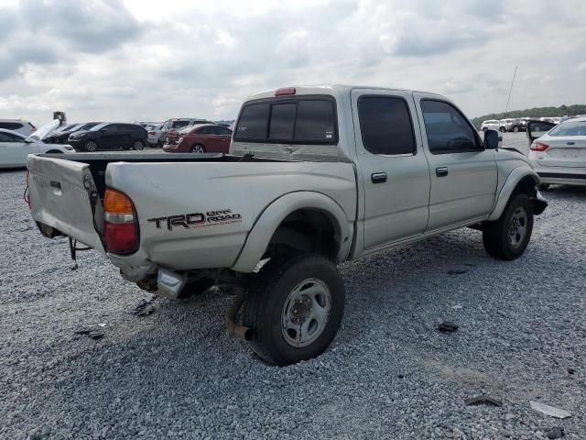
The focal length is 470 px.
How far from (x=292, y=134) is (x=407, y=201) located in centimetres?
120

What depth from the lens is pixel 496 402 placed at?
9.32ft

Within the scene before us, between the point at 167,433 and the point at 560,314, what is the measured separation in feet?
11.2

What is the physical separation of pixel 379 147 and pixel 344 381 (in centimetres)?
199

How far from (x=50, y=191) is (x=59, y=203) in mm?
154

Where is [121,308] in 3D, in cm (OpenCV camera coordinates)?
(-161, 83, 439)

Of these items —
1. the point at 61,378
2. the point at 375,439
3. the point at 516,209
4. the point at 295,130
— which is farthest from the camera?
the point at 516,209

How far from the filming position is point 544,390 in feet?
9.77

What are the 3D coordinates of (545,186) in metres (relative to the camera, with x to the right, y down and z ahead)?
(5.86, -0.78, 10.90)

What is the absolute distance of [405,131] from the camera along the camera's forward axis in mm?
4340

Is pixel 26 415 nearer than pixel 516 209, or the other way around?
pixel 26 415

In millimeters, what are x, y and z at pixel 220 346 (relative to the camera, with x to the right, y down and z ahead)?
(-569, 984, 3664)

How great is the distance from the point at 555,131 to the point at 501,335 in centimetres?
797

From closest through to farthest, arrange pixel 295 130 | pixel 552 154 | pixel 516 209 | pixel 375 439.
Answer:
pixel 375 439 < pixel 295 130 < pixel 516 209 < pixel 552 154

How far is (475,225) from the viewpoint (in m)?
5.60

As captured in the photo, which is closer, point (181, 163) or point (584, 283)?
point (181, 163)

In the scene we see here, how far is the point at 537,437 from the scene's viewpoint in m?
2.56

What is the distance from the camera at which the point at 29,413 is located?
2.81 metres

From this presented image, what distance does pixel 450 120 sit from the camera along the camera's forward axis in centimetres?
489

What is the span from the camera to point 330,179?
3.57 meters

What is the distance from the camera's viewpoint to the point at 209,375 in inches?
127

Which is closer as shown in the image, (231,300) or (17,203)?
(231,300)

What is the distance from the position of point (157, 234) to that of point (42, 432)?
128cm
